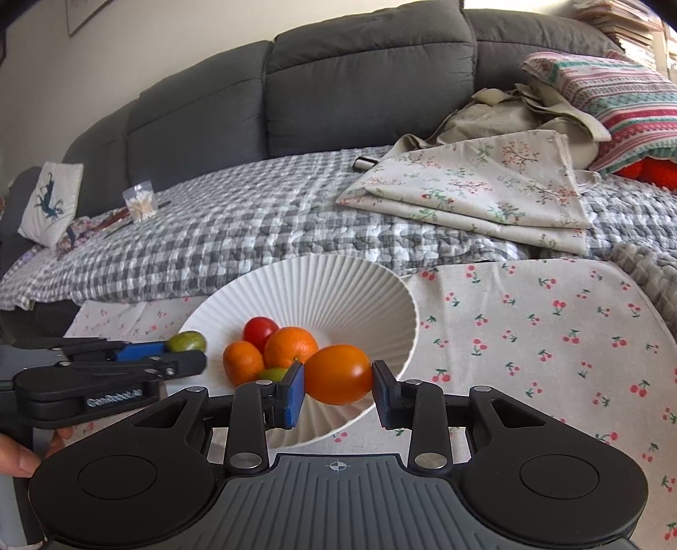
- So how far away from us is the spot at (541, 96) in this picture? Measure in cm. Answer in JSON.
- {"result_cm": 42.8}
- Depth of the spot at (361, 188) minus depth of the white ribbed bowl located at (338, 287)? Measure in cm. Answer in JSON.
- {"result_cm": 5.7}
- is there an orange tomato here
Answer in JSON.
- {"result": true}
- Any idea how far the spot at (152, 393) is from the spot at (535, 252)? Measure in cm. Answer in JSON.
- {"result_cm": 36.5}
